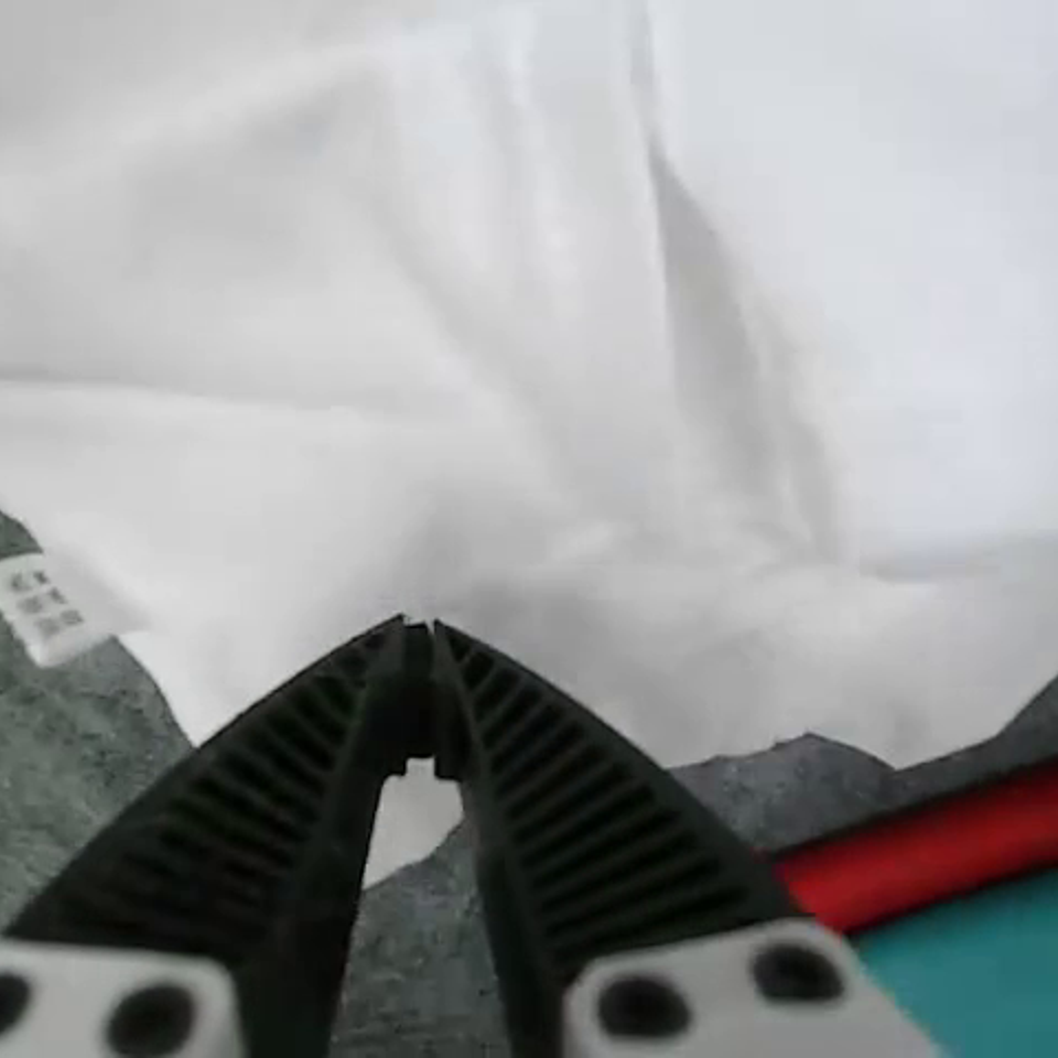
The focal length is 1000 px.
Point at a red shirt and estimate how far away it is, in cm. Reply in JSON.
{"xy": [1039, 843], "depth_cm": 16.0}
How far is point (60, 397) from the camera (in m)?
0.155
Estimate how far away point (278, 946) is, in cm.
8.0
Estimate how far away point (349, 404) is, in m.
0.150
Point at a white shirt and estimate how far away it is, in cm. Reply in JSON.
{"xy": [463, 287], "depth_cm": 13.7}
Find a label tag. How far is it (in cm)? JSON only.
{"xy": [38, 598], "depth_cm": 17.5}
